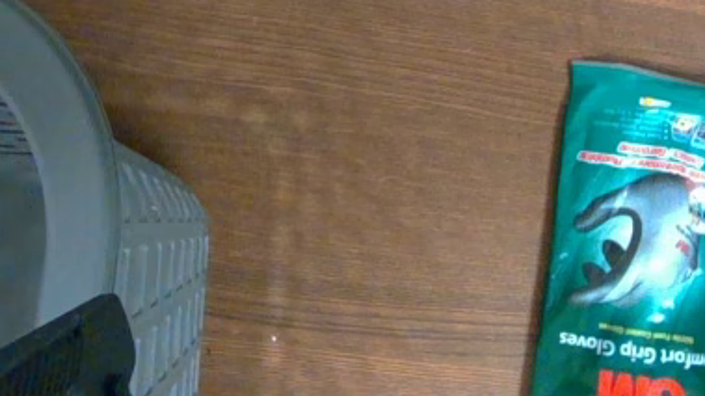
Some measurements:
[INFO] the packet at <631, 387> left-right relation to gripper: right
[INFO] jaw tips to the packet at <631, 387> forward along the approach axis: 8.3in
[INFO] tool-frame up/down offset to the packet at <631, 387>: 10.7in down
